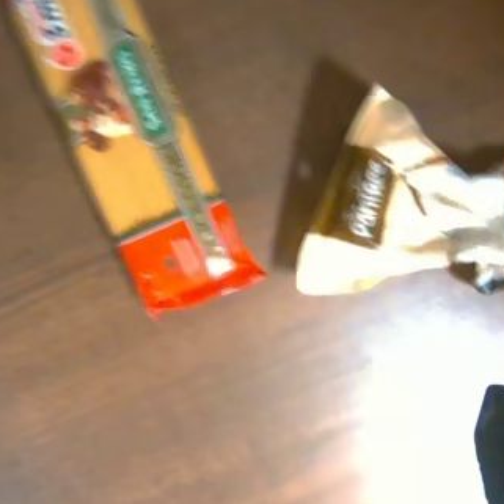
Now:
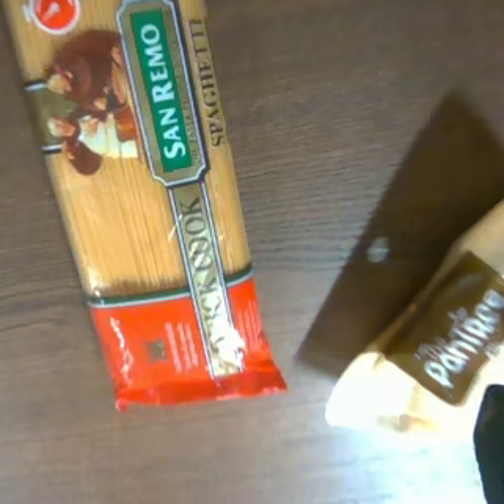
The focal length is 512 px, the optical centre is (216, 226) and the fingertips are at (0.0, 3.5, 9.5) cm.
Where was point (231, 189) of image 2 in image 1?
[196, 141]
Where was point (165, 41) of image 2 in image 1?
[137, 60]
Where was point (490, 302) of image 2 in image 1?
[376, 170]
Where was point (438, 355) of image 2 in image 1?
[356, 216]
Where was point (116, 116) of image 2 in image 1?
[116, 111]
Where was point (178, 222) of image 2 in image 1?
[167, 169]
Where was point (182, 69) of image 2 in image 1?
[150, 75]
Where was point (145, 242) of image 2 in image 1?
[148, 189]
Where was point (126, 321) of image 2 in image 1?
[144, 246]
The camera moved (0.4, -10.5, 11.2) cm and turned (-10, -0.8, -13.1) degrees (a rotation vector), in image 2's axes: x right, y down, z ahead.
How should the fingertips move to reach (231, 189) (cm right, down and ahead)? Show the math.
Match in image 1: (196, 141)
Lens distortion: small
Without the rotation = (196, 141) rotated by (10, 0.8, 13.1) degrees = (234, 45)
Shift in y = 45 - 189 = -144 px
Pixels from centre = 45 - 226 = -181 px
Depth = (focal length × move down - pixels from centre × move ahead) / shift = (512 × (-10.5) - (-181) × 11.2) / (-144) = (-5376 - (-2027.2)) / (-144) = -3348.8 / (-144) = 23.3 cm
Right of the camera = (x - centre x) × depth / focal length = (231 - 216) × 23.3 / 512 = 0.7 cm
Down from the camera = (y - centre y) × depth / focal length = (189 - 226) × 23.3 / 512 = -1.7 cm
From the fingertips = (right, down, depth) - fingertips = (0.7, -1.7, 23.3) - (0.0, 3.5, 9.5) = (0.7, -5.2, 13.8) cm
Between the fingers? no
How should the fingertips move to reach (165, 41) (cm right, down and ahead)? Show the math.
Match in image 1: (137, 60)
Lens distortion: small
Without the rotation = (137, 60) rotated by (10, 0.8, 13.1) degrees = (192, -59)
Shift in y = -59 - 41 = -100 px
Pixels from centre = -59 - 226 = -285 px
Depth = (focal length × move down - pixels from centre × move ahead) / shift = (512 × (-10.5) - (-285) × 11.2) / (-100) = (-5376 - (-3192)) / (-100) = -2184 / (-100) = 21.8 cm
Right of the camera = (x - centre x) × depth / focal length = (165 - 216) × 21.8 / 512 = -2.2 cm
Down from the camera = (y - centre y) × depth / focal length = (41 - 226) × 21.8 / 512 = -7.9 cm
From the fingertips = (right, down, depth) - fingertips = (-2.2, -7.9, 21.8) - (0.0, 3.5, 9.5) = (-2.2, -11.4, 12.3) cm
Between the fingers? no
